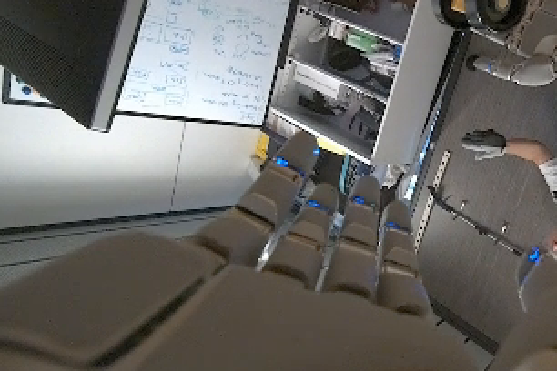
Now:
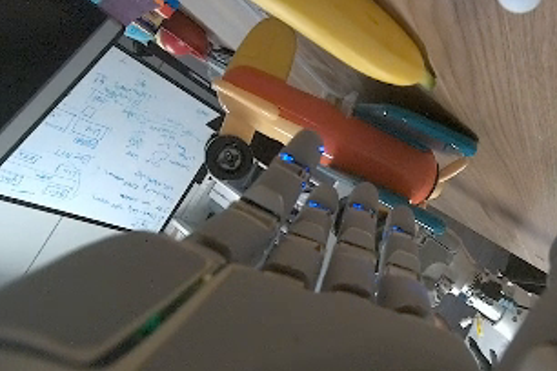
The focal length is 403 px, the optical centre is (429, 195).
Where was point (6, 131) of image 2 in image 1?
[130, 0]
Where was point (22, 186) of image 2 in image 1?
[147, 101]
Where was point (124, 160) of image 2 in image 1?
[215, 59]
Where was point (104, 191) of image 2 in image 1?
[209, 93]
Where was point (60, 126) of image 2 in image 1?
[154, 38]
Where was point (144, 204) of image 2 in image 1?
[244, 98]
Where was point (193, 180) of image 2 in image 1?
[277, 66]
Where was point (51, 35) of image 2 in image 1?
out of view
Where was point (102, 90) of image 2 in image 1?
out of view
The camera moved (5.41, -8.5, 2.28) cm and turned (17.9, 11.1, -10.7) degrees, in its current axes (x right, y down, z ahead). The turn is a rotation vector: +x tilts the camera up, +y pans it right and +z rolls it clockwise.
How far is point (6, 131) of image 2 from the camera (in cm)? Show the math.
In image 1: (130, 0)
Lens distortion: small, but non-square pixels can throw off triangulation
Depth ≈ 50.9 cm
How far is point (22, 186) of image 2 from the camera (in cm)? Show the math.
In image 1: (147, 101)
Lens distortion: small, but non-square pixels can throw off triangulation
Depth ≈ 170.7 cm
